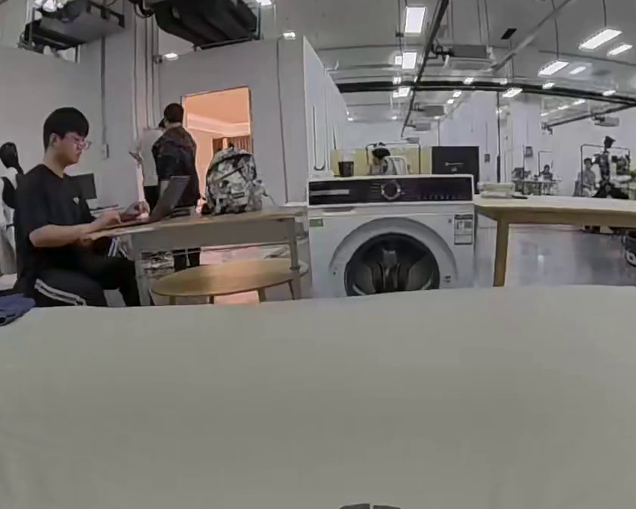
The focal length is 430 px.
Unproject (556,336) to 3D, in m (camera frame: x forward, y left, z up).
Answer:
(0.673, -0.422, -0.137)

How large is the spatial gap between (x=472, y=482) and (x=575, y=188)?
330.61 inches

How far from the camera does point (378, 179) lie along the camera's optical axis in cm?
147.8

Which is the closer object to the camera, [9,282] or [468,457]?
[468,457]

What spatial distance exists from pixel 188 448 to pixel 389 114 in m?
8.40

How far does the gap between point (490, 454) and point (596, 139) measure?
854.0 cm

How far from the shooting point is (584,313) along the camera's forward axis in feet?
2.53

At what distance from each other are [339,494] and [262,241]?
1420 millimetres

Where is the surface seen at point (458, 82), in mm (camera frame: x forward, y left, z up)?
(7731, -2614, 3410)

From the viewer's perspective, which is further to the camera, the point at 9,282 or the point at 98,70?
the point at 98,70

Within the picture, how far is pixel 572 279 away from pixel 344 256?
3.01m

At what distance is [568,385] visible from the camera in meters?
0.50

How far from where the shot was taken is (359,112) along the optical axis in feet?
27.16

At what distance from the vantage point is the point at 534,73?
758.7 cm

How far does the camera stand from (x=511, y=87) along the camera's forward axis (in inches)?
291.37

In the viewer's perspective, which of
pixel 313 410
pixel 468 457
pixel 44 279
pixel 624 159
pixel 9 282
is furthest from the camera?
pixel 624 159

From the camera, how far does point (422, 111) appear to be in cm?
798.3

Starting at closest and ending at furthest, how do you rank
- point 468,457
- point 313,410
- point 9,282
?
point 468,457
point 313,410
point 9,282

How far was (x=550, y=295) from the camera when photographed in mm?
913

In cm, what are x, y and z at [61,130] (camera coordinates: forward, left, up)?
(172.3, 116.6, 59.2)

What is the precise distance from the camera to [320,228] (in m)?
1.53

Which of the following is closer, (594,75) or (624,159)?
(624,159)

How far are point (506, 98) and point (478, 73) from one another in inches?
33.56
